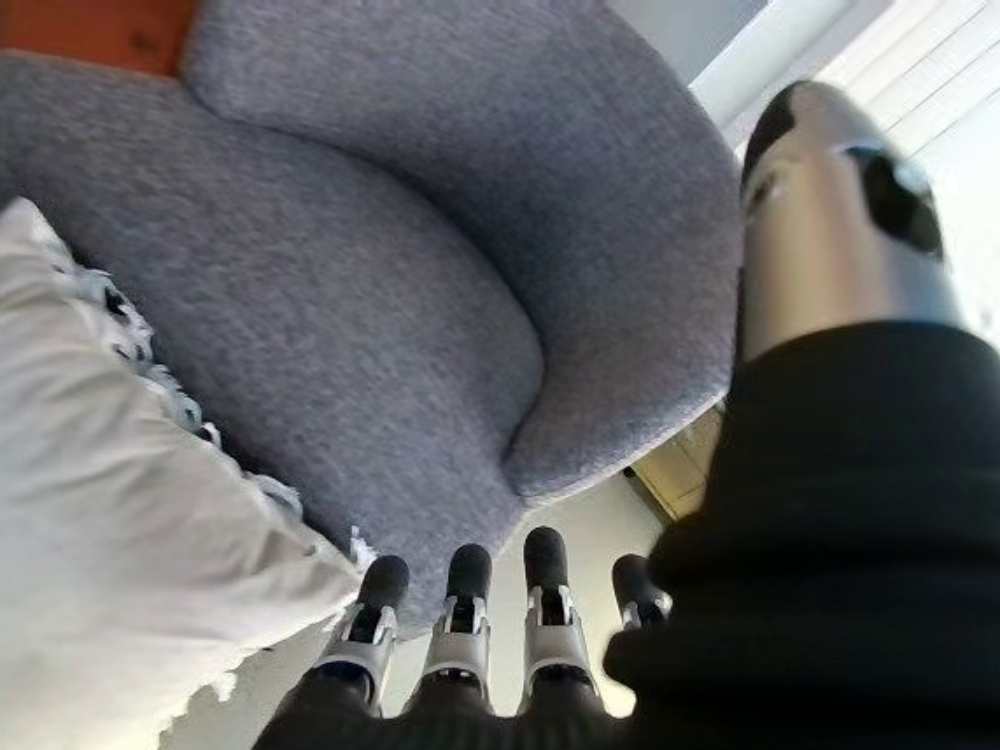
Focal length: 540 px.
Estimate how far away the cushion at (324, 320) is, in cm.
48.4
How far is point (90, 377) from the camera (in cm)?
37.5
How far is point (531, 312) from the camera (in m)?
0.863
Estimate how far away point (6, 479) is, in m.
0.341
